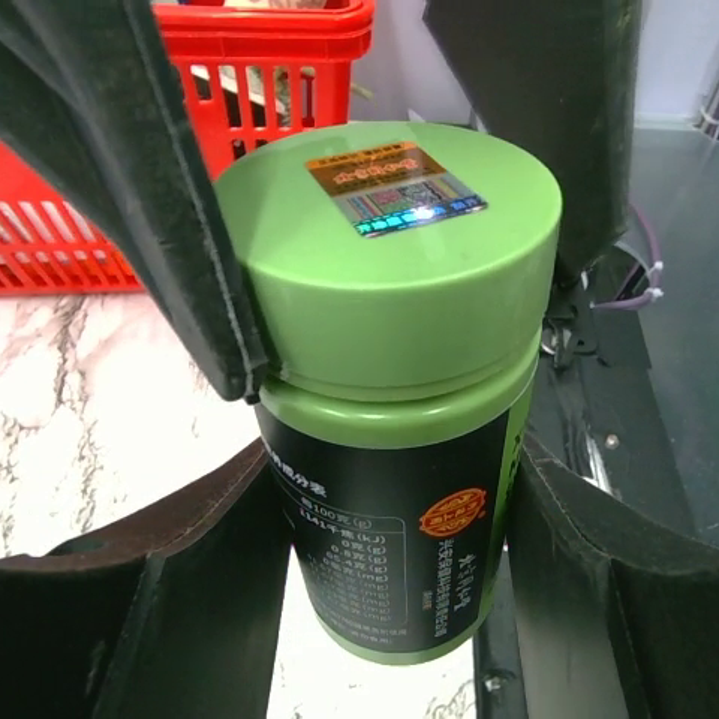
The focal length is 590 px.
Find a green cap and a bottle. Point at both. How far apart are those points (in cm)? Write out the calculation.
Green cap: at (390, 315), depth ≈ 6.5 cm
Bottle: at (394, 243), depth ≈ 6.9 cm
Difference across the image ≈ 0.9 cm
Depth difference = 6.9 − 6.5 = 0.4 cm
Straight-line distance = √(difference across the image² + depth difference²) = √(0.9² + 0.4²) = 1.0 cm
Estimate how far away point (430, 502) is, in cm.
9.3
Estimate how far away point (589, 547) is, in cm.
7.5
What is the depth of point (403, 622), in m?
0.119
